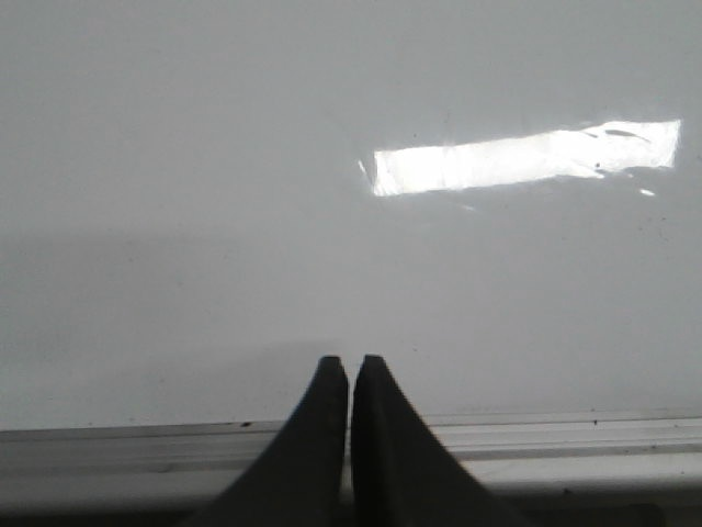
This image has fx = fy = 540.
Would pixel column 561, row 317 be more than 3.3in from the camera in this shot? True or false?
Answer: true
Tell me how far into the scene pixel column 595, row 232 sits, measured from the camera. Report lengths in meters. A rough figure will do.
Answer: Its depth is about 0.16m.
